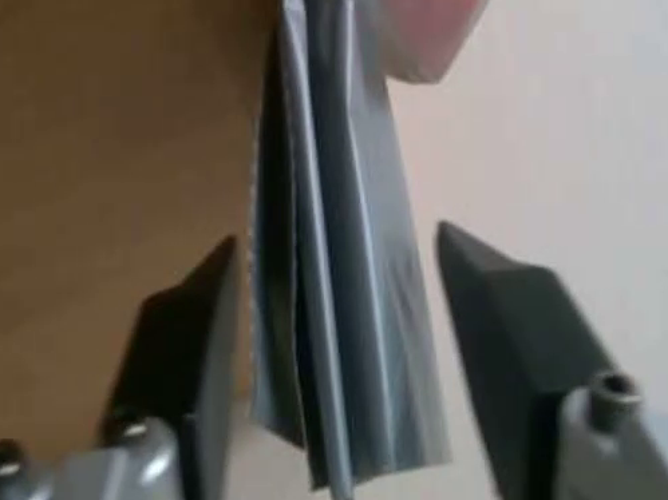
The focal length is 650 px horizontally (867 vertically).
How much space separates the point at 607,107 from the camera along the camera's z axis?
385mm

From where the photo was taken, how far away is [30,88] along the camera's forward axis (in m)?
0.118

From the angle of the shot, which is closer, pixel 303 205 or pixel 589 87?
pixel 303 205

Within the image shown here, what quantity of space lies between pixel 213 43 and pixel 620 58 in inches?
13.53

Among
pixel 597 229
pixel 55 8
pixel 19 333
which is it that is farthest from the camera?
pixel 597 229

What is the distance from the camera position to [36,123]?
12.6 centimetres

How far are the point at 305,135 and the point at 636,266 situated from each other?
307 millimetres

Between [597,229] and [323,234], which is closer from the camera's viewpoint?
[323,234]

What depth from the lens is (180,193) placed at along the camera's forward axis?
0.471 feet

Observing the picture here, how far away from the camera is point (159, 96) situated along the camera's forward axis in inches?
4.57

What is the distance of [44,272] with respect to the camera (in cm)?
15.7

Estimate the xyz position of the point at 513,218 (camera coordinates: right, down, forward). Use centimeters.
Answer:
(10.1, -1.4, 37.7)

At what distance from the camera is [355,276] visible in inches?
4.45

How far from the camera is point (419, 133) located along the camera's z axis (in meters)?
0.393

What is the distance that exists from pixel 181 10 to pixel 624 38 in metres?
0.357

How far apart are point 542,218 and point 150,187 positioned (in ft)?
0.931

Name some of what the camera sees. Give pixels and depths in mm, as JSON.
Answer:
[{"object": "bag", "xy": [347, 173], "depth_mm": 113}]

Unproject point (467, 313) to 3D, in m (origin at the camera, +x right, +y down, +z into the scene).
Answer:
(0.022, 0.008, 0.111)
